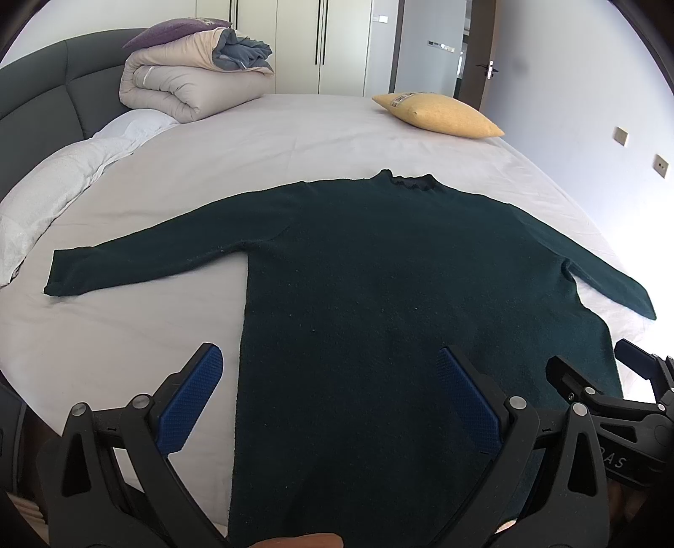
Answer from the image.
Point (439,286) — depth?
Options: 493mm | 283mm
283mm
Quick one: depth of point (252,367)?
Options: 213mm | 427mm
213mm
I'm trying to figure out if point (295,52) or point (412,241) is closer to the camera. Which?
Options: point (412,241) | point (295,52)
point (412,241)
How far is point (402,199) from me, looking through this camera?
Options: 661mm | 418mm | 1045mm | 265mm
418mm
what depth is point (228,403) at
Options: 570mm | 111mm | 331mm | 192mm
192mm
